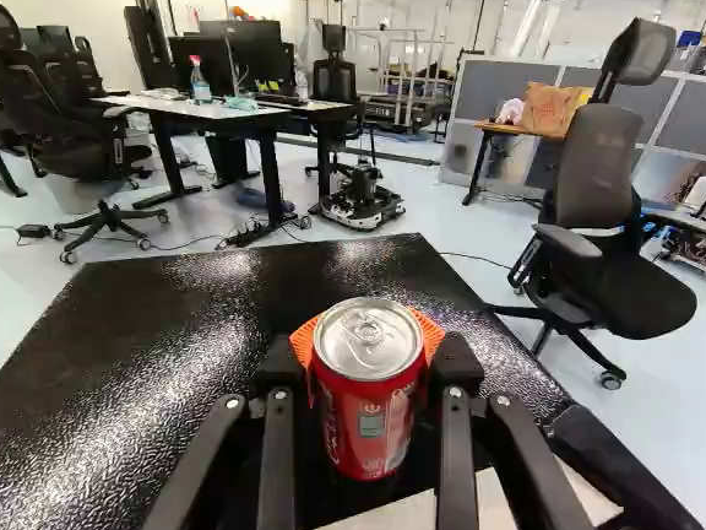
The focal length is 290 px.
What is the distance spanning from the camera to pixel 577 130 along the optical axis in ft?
3.21

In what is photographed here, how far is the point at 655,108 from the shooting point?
87.54 inches

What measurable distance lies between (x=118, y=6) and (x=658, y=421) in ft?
24.57

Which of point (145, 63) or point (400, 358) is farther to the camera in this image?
point (145, 63)

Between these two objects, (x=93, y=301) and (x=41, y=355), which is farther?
(x=93, y=301)

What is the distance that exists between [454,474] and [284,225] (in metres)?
2.25

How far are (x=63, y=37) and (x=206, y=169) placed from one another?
1.48m

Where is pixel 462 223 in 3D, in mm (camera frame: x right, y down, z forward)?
(943, -347, 2467)

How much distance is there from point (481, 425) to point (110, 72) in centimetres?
686.7

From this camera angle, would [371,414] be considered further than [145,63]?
No

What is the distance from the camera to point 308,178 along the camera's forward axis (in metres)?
3.23

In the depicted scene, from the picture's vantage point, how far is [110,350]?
0.26 m

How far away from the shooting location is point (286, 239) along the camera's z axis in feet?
6.85

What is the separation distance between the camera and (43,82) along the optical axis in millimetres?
1320

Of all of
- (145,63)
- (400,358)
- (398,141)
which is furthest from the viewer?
(398,141)

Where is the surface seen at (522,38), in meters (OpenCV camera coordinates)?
(1.795, -2.388, 3.025)

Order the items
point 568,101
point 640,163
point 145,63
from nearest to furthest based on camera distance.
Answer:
point 568,101 → point 640,163 → point 145,63

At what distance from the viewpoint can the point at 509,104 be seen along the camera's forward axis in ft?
8.39

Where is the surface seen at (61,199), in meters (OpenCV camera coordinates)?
(-2.027, -0.456, 2.103)

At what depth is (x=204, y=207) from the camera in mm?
2517

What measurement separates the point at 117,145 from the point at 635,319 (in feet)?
7.93

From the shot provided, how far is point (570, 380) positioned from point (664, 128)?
8.355ft

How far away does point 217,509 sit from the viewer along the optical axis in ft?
0.33
